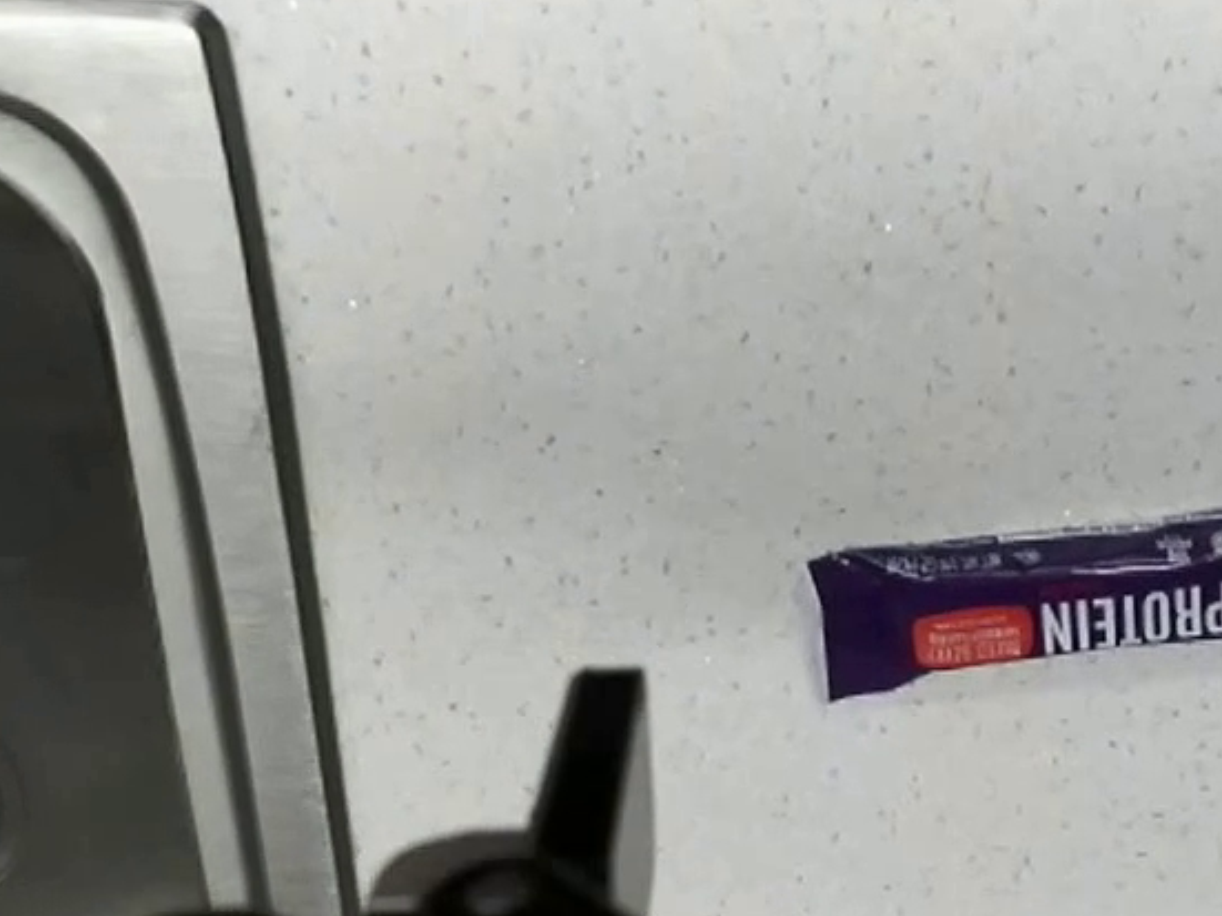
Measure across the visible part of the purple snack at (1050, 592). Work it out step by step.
Real size ≈ 3.6 cm
Endpoints: (1043, 534), (1058, 655)
Size in pixels = √((1058 - 1043)² + (655 - 534)²) = 122 px
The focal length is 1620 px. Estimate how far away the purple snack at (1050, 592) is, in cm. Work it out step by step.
Distance from the camera = focal length · real size / size in pixels = 1620 · 3.6 / 122 = 47.8 cm
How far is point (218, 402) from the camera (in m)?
0.464
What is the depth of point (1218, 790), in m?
0.527
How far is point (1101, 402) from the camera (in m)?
0.473
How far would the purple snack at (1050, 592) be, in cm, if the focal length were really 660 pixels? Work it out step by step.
Distance from the camera = focal length · real size / size in pixels = 660 · 3.6 / 122 = 19.5 cm
